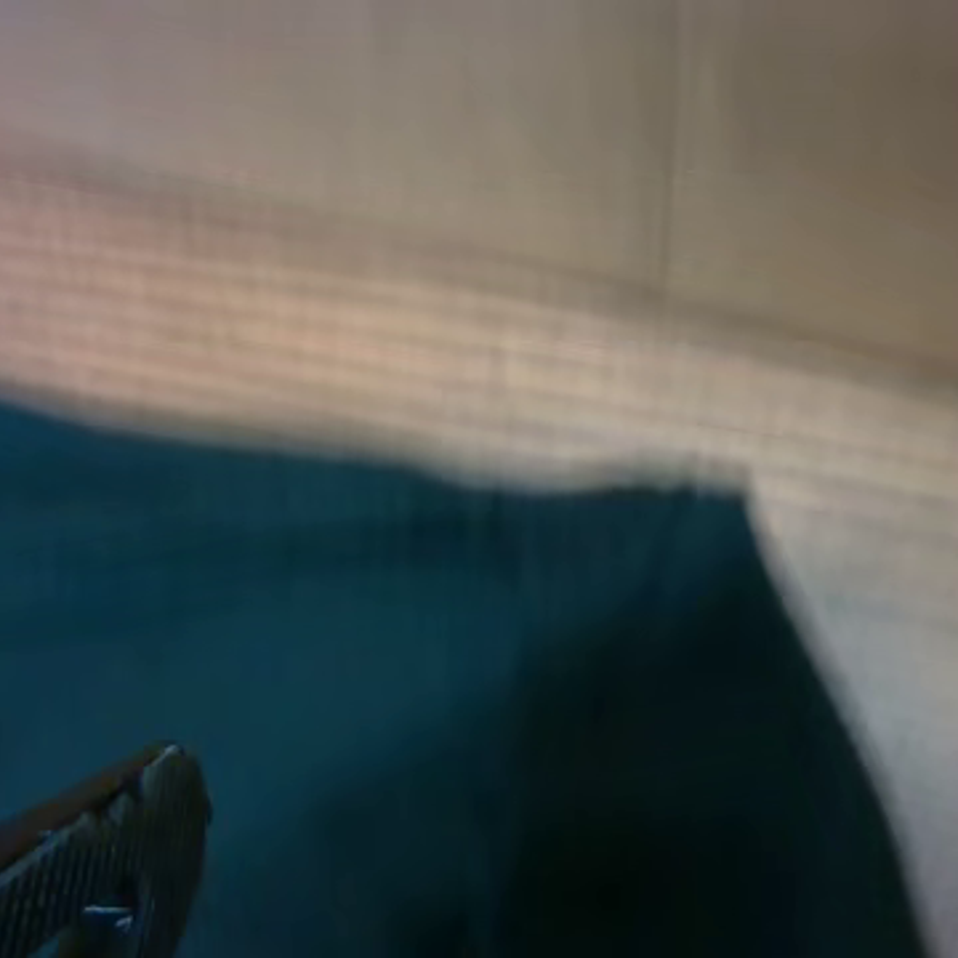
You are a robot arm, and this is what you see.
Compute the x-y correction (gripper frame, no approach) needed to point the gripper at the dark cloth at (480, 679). You'd move 27 millimetres to the left and 45 millimetres down.
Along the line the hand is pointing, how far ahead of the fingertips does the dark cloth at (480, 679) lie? Approx. 78 millimetres.
